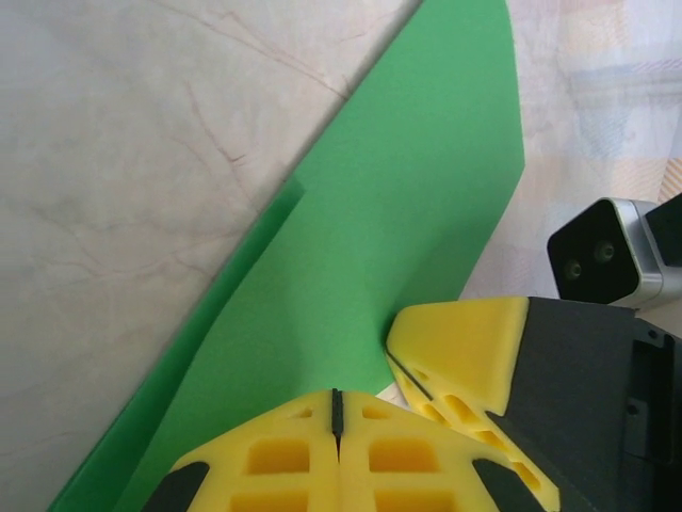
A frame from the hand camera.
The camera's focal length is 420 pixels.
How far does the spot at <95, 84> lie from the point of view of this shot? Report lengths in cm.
6.4 cm
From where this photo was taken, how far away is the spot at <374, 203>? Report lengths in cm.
11.9 cm
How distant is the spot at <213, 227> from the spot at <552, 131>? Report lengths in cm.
20.2 cm
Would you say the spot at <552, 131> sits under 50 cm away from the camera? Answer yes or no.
yes
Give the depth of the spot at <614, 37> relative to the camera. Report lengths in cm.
27.4 cm
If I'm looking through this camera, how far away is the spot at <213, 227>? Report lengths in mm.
84 mm
